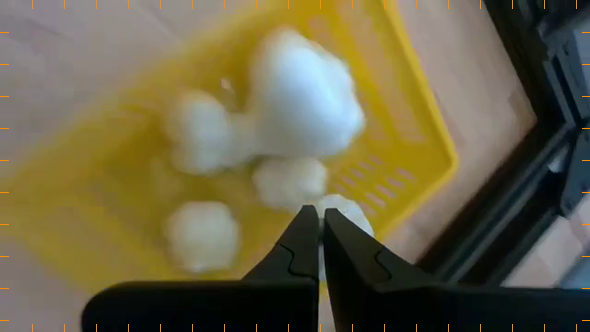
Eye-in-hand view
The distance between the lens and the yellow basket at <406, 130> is 16.7 centimeters.
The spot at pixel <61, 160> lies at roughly 13.9 centimeters from the camera.
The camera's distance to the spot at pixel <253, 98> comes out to 12.3 centimeters.
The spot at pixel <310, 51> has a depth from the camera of 11.5 centimeters.
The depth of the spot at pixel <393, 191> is 15.8 centimeters.
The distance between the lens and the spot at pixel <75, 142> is 13.9 centimeters.
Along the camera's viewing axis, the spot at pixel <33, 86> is 12.8 centimeters out.
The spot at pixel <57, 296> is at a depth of 15.3 centimeters.
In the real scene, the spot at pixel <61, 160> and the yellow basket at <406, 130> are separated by 17.4 centimeters, point to point.
